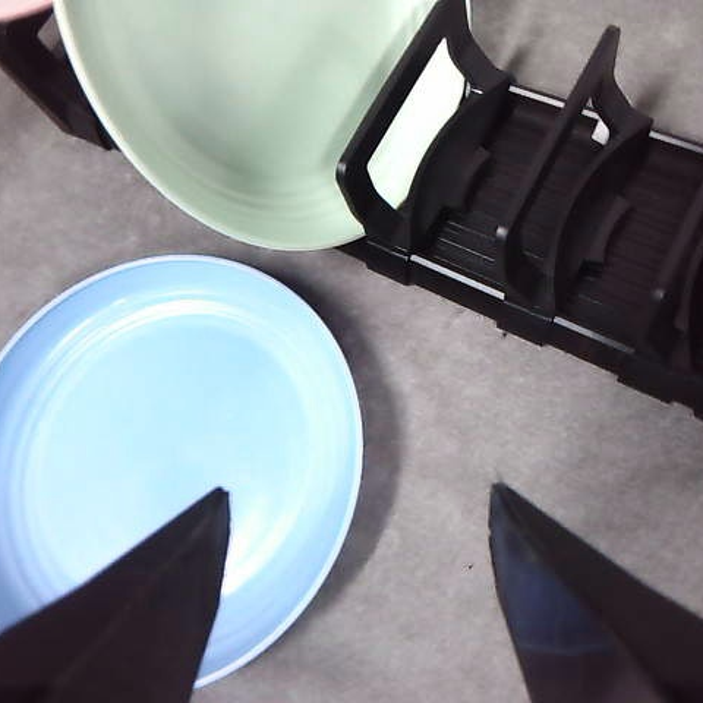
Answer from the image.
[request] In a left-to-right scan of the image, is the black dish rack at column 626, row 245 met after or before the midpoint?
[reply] after
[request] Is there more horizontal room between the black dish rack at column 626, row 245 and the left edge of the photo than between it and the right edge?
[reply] yes
